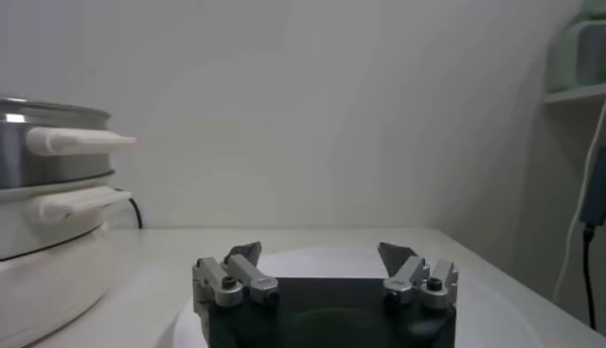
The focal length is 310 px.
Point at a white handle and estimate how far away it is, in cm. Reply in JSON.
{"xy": [51, 142], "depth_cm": 26.7}
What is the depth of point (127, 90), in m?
0.636
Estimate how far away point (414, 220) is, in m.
0.687
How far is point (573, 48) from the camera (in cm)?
62.9
